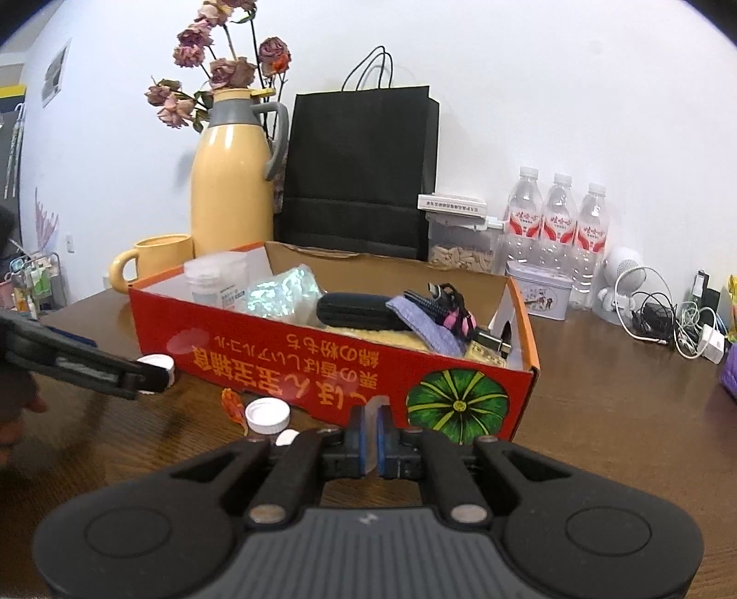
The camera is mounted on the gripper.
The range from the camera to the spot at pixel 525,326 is 22 cm.
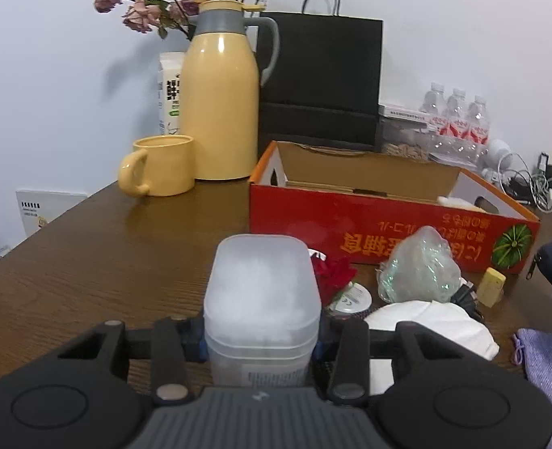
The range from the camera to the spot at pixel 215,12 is 39 cm.
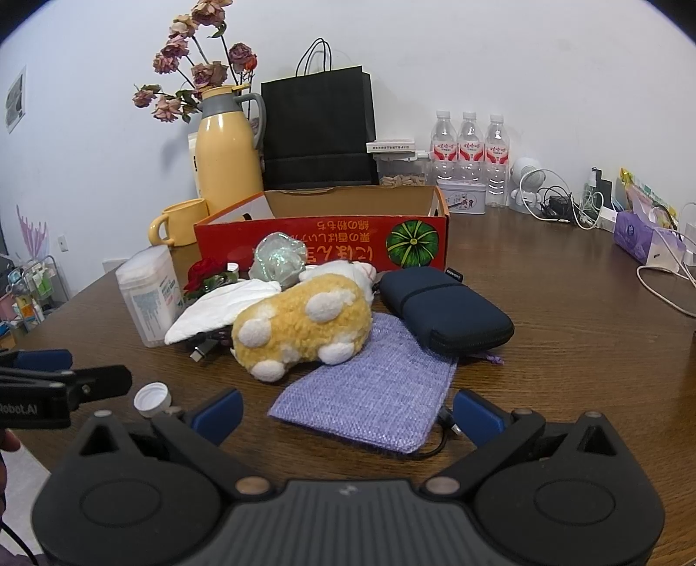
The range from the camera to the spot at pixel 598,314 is 27 cm.
